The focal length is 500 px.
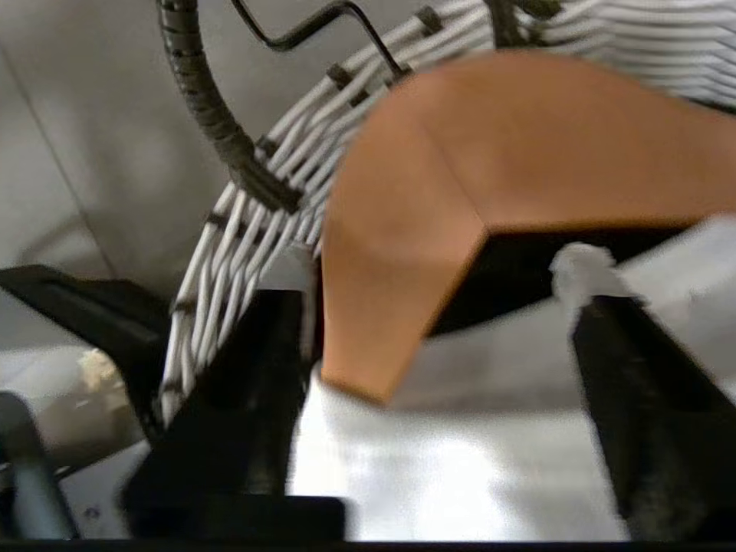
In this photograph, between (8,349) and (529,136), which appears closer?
(529,136)

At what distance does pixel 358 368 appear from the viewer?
0.450ft

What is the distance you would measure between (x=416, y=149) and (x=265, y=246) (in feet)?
0.427

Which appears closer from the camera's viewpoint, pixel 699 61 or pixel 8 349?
pixel 699 61

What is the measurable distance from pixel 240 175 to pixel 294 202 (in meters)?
0.028

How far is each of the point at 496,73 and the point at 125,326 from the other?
0.336 meters

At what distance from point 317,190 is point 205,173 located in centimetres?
39.5

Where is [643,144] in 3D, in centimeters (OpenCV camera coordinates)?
(6.3, -3.0, 10.9)

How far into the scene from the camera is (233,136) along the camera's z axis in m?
0.196

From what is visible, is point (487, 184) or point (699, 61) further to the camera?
point (699, 61)

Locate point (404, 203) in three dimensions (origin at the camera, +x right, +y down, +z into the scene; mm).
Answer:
(10, -19, 127)

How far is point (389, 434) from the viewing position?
14.3 cm

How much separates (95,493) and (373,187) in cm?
33.3

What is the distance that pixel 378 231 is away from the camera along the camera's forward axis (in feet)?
0.431

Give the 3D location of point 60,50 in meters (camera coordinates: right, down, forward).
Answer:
(-0.385, -0.283, 0.642)

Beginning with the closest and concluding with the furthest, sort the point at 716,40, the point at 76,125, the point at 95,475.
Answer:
the point at 716,40
the point at 95,475
the point at 76,125

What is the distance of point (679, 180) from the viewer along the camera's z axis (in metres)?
0.110

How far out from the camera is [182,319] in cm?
22.8

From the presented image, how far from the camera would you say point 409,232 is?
0.129m

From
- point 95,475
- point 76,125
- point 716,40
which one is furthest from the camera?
point 76,125

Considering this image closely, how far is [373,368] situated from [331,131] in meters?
0.115

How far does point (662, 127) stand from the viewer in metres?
0.107

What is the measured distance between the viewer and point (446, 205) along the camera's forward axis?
12.4 centimetres
